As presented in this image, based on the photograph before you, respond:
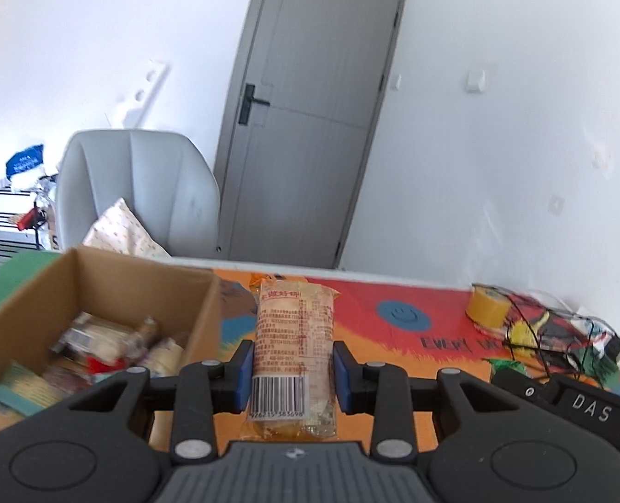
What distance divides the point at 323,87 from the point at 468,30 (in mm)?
865

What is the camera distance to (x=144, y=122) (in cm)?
155.8

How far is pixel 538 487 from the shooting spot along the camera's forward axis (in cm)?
4.0

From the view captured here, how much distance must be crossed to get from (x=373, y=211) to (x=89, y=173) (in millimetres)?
1423

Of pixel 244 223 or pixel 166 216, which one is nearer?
pixel 166 216

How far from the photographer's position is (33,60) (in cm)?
120.3

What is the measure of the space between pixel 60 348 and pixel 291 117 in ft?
5.68

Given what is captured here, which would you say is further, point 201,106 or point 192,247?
point 201,106

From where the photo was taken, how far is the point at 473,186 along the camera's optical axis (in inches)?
43.69

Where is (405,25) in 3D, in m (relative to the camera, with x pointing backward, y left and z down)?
(-1.592, -0.553, -1.289)

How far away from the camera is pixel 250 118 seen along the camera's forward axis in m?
1.71

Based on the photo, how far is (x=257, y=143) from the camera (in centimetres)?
177.2

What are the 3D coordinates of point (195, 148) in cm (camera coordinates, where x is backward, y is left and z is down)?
(-89.3, 31.6, -29.0)

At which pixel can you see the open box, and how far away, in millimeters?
[146,276], 281 millimeters

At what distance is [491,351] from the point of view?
46.5 centimetres

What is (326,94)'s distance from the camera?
1752 millimetres

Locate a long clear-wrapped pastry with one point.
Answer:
(293,351)

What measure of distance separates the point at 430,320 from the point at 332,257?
5.454 feet

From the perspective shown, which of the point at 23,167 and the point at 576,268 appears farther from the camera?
the point at 23,167
